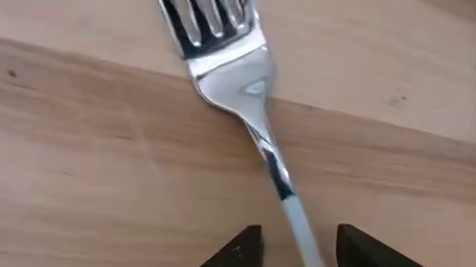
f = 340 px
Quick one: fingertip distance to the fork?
The fork is located 2.8 in from the end effector's fingertips.
